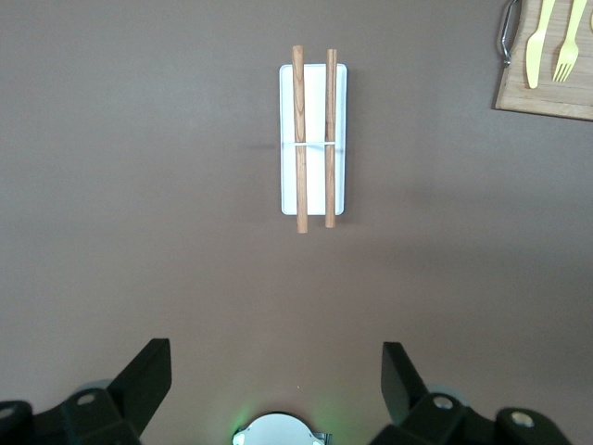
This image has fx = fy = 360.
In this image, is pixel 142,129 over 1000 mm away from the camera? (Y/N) N.
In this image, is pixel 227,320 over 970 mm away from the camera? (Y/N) N.
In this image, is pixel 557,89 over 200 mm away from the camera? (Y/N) Y.
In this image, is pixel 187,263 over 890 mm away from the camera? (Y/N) N.
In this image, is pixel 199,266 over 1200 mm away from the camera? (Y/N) N.
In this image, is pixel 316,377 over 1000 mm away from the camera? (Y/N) N.
